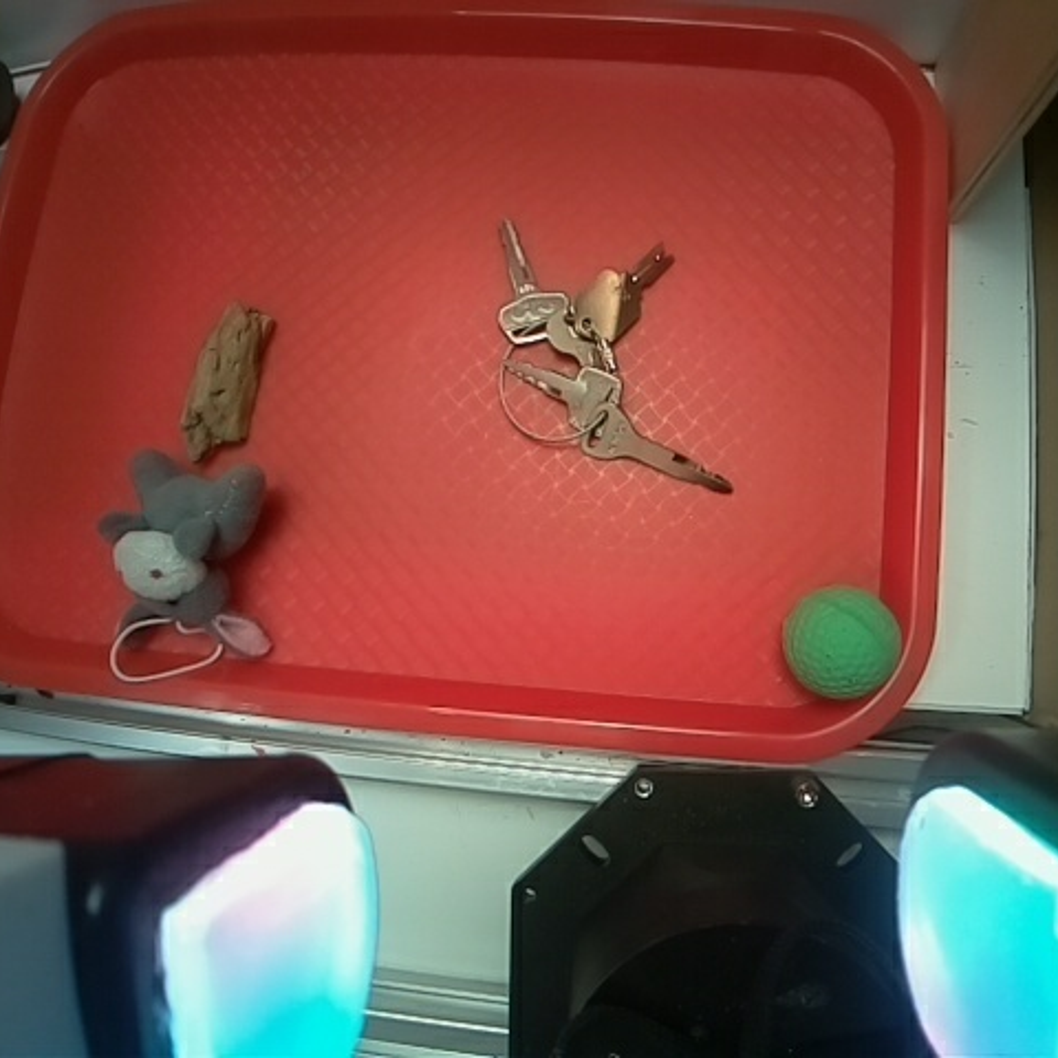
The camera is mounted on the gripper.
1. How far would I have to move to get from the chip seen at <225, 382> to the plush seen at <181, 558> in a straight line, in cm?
7.8 centimeters.
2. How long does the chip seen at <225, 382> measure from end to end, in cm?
6.5 centimeters.
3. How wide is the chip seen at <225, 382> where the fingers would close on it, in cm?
2.7 centimeters.
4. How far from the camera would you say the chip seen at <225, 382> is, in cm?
29.3 centimeters.
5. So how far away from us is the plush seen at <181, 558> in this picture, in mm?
263 millimeters.
